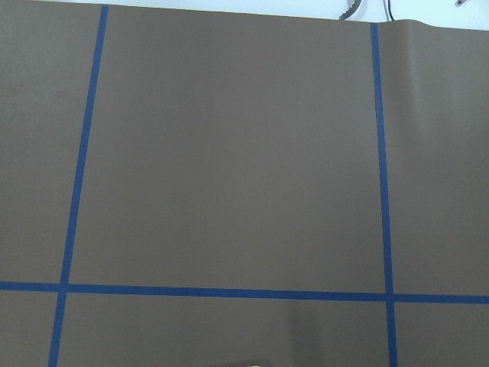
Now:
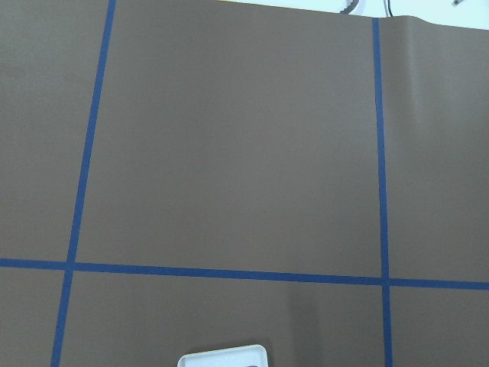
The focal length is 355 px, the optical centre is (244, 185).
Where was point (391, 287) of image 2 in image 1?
[395, 303]
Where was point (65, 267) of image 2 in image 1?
[58, 289]
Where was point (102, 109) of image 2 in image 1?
[95, 126]
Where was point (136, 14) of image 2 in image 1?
[128, 28]
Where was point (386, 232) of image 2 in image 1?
[390, 245]
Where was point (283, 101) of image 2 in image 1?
[280, 112]
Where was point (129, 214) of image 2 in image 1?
[123, 233]
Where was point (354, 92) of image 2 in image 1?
[352, 101]
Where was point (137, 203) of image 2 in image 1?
[131, 221]
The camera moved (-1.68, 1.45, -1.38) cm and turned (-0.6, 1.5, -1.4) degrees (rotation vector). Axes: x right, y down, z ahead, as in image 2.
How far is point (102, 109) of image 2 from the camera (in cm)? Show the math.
Same point in image 1: (95, 126)
Lens distortion: small
With the camera's turn undone = (95, 126) rotated by (0.6, -1.5, 1.4) degrees = (85, 118)
Shift in x = 85 − 102 = -17 px
Pixels from centre = 85 − 244 = -159 px
Depth = (focal length × move right − pixels from centre × move ahead) ÷ shift = (355 × (-1.68) − (-159) × (-1.38)) ÷ (-17) = (-596.4 − 219.42) ÷ (-17) = -815.82 ÷ (-17) = 48.0 cm
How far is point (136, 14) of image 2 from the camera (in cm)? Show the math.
Same point in image 1: (128, 28)
Lens distortion: small
With the camera's turn undone = (128, 28) rotated by (0.6, -1.5, 1.4) degrees = (121, 19)
Shift in x = 121 − 136 = -15 px
Pixels from centre = 121 − 244 = -123 px
Depth = (focal length × move right − pixels from centre × move ahead) ÷ shift = (355 × (-1.68) − (-123) × (-1.38)) ÷ (-15) = (-596.4 − 169.74) ÷ (-15) = -766.14 ÷ (-15) = 51.1 cm
